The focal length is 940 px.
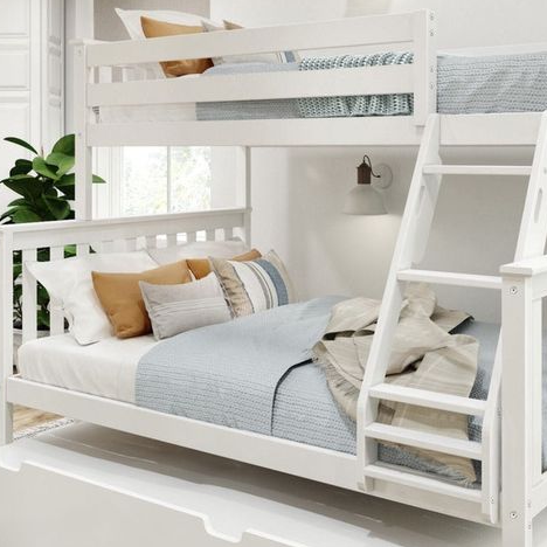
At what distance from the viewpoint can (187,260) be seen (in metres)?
3.43

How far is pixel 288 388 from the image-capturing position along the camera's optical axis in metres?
2.50

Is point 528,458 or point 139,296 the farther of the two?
point 139,296

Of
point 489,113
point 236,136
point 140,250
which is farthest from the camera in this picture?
point 140,250

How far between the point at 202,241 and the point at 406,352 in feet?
5.29

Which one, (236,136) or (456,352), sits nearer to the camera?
(456,352)

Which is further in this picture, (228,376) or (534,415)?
(228,376)

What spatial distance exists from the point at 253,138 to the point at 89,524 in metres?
1.28

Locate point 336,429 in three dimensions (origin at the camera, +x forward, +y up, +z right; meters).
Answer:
(2.37, -0.39, 0.16)

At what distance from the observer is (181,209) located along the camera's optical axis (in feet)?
15.6

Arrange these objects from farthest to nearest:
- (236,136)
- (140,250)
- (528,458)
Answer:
(140,250)
(236,136)
(528,458)

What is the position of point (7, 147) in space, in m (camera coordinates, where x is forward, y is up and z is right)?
(4.77, 0.63, -1.33)

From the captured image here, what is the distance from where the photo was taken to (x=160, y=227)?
3.73 meters

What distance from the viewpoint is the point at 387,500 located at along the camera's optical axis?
2609 millimetres

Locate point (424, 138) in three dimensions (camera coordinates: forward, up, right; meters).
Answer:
(2.51, 0.36, 0.40)

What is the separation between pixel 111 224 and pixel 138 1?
5.59 feet

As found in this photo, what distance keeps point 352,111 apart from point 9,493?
4.69ft

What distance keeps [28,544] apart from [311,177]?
2172mm

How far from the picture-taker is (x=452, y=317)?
116 inches

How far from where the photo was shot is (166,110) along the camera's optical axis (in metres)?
3.27

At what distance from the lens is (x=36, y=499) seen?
8.00 feet

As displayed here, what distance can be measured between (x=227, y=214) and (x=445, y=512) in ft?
6.90

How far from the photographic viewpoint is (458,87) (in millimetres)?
2553
